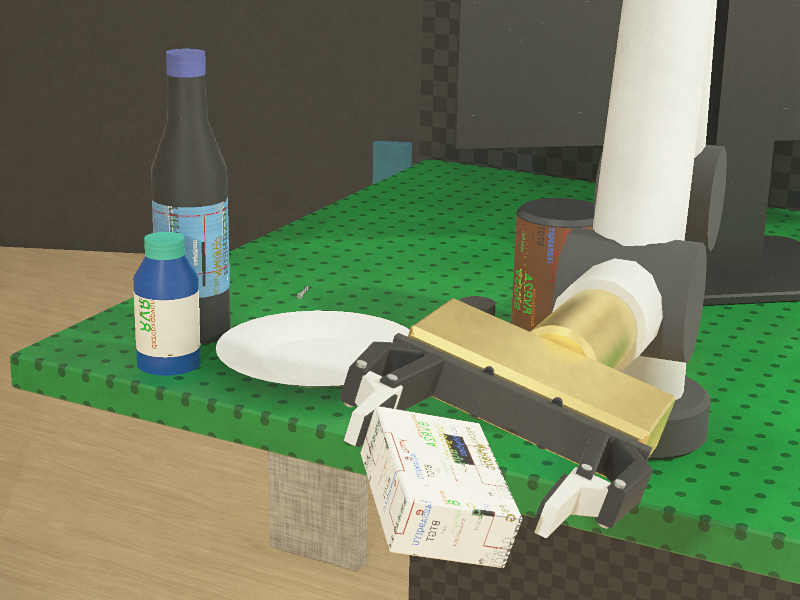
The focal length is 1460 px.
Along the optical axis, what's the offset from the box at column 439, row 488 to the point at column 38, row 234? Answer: 386.3 cm
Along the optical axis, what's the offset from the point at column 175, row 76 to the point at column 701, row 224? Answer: -18.6 cm
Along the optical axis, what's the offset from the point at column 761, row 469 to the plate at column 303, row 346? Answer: 18.6 cm
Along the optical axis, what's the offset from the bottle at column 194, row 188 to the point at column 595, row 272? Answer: -34.2 cm
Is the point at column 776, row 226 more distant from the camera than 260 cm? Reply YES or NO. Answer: NO
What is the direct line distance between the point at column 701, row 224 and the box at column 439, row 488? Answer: 44.3 cm
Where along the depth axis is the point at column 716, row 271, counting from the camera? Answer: 133.5 cm
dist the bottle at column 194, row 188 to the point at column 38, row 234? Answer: 340.7 cm
